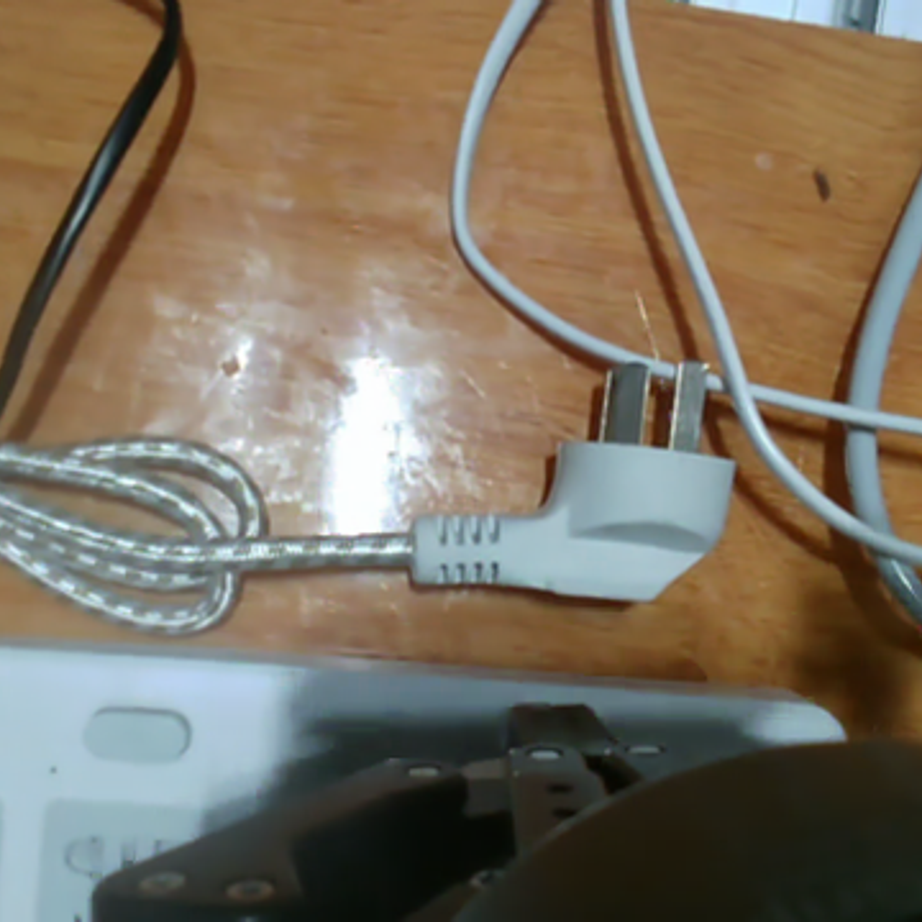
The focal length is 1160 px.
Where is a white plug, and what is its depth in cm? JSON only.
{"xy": [626, 526], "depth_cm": 23.5}
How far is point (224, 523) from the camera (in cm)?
26.1
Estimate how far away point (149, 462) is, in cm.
26.0
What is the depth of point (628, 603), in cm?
26.4
